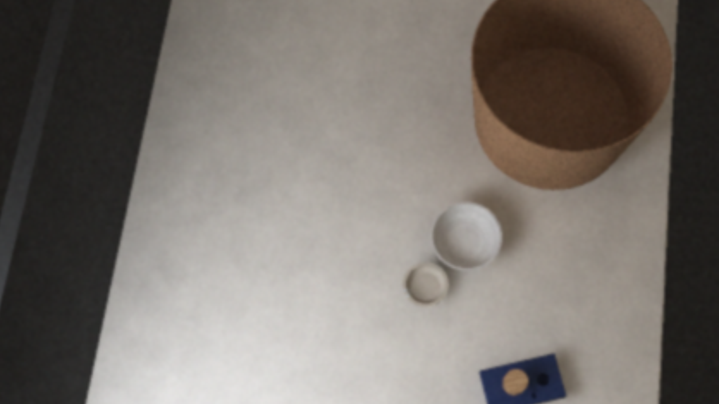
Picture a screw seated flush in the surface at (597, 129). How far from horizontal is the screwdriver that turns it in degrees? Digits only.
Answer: 90
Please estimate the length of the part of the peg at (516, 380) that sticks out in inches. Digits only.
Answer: 1.0
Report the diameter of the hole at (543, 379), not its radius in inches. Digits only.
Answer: 0.6
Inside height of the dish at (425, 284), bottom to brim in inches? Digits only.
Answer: 0.4
